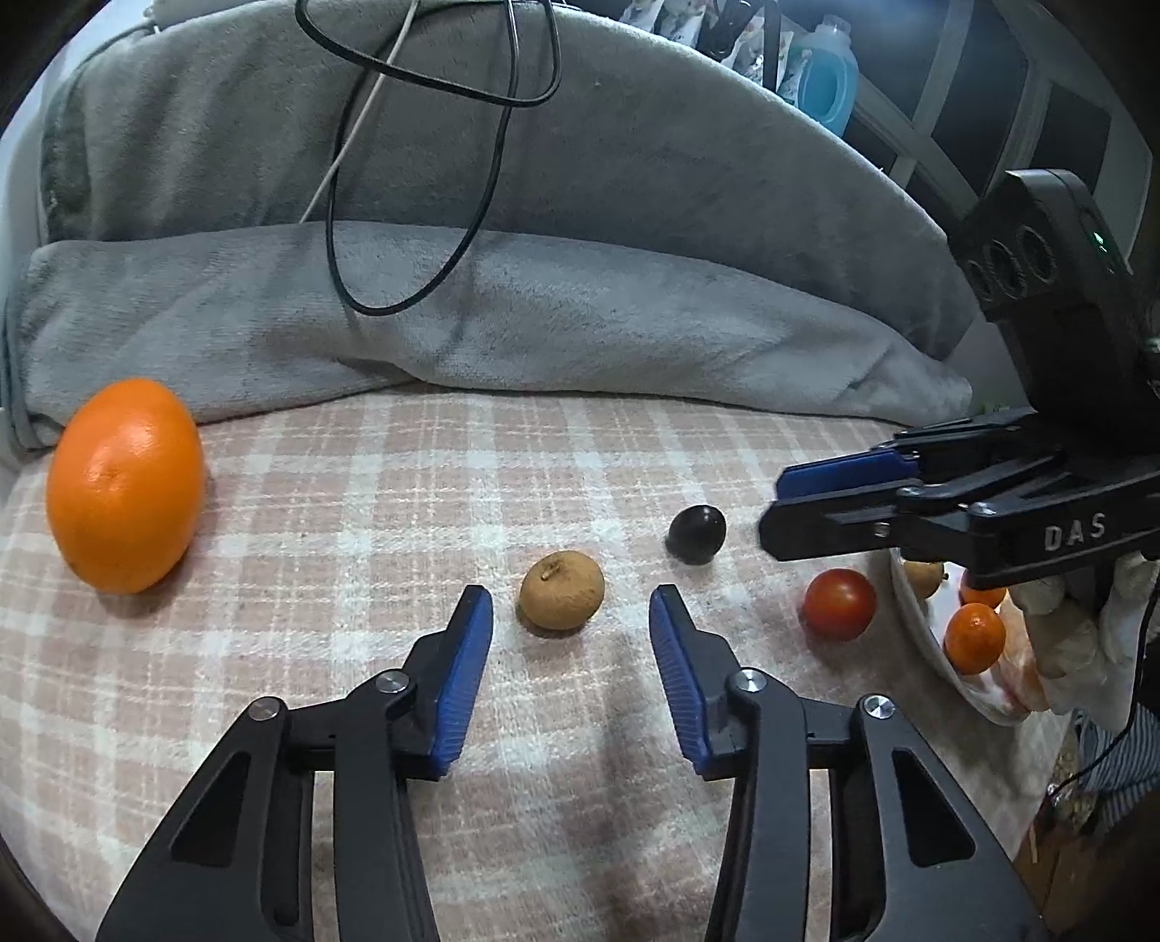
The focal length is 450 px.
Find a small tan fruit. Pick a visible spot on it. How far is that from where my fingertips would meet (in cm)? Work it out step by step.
Where the fingertips would meet: at (571, 598), depth ≈ 13.1 cm
Small tan fruit: at (560, 589), depth ≈ 13.1 cm
Ahead = object depth - fingertip depth = 13.1 - 13.1 = 0.0 cm
Right of the fingertips ≈ -0.3 cm
Down from the fingertips ≈ -0.3 cm
Total distance = √(ahead² + right² + down²) = √(0.0² + (-0.3)² + (-0.3)²) = 0.4 cm
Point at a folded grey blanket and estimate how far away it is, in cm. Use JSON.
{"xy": [508, 312], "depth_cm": 19.3}
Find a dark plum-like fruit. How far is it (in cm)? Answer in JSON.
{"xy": [697, 535], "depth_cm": 16.8}
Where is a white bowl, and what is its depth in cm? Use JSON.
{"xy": [936, 653], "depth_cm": 13.1}
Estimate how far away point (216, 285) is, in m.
0.140
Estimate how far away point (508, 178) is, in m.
0.184
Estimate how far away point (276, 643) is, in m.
0.109
